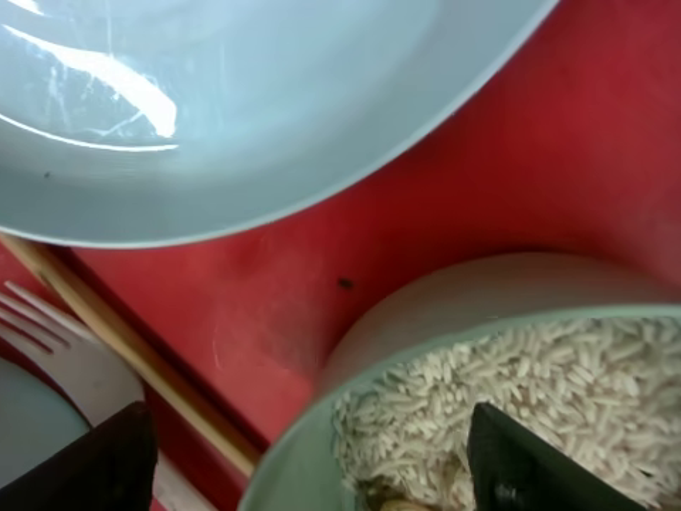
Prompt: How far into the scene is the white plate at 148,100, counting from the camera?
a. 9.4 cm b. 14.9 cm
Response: a

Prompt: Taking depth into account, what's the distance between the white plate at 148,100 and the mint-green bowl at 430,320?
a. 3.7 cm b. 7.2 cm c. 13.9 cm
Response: b

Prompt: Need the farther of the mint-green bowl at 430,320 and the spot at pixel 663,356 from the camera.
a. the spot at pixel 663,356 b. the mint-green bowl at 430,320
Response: a

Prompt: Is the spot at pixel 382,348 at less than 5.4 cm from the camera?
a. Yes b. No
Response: b

